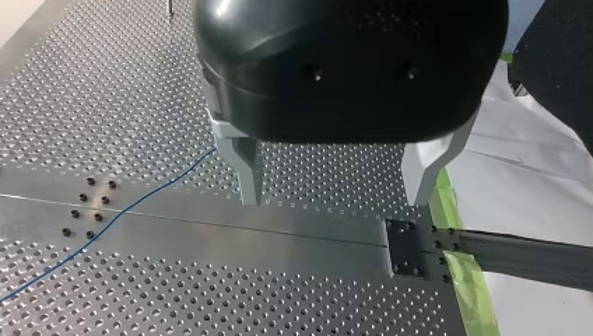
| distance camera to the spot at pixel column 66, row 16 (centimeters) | 88.4 |
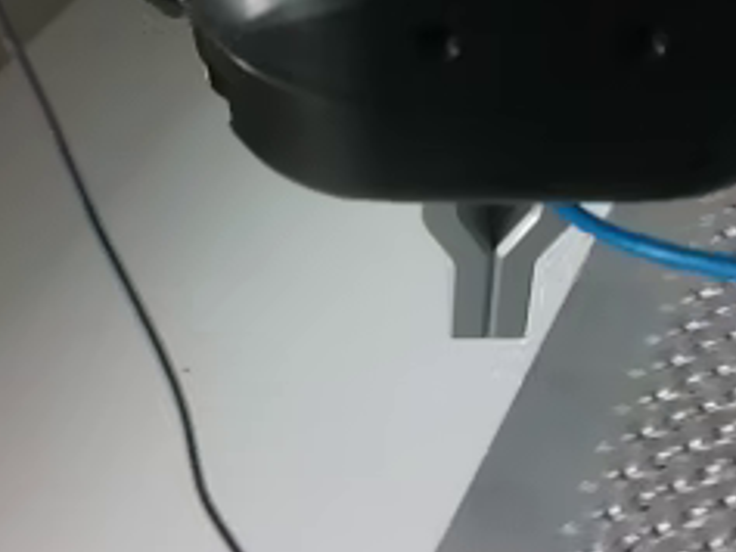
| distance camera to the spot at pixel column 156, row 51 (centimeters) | 231.9 |
